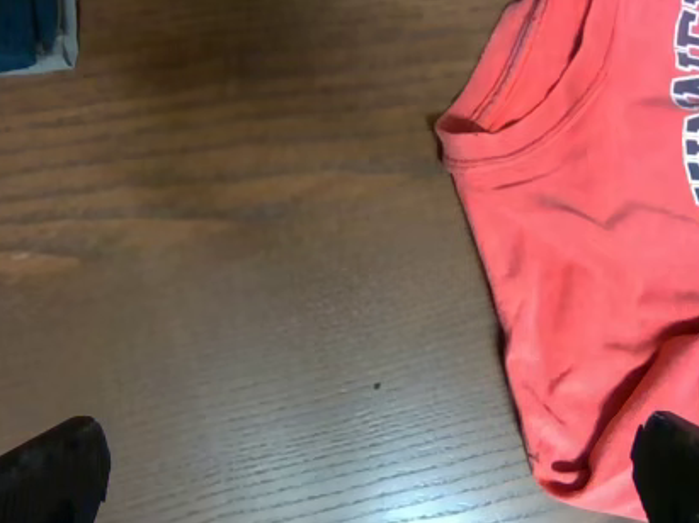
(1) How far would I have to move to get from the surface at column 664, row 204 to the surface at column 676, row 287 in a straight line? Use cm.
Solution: About 4.4 centimetres apart.
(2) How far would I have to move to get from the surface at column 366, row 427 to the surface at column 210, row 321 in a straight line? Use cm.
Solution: About 9.2 centimetres apart.
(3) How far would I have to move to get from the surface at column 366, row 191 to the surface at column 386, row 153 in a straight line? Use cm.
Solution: About 2.1 centimetres apart.
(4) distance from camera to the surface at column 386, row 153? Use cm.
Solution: Around 27.4 centimetres.
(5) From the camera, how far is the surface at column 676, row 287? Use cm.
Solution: I'd say 28.2 centimetres.
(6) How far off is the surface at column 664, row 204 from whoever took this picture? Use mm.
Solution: Around 281 millimetres.
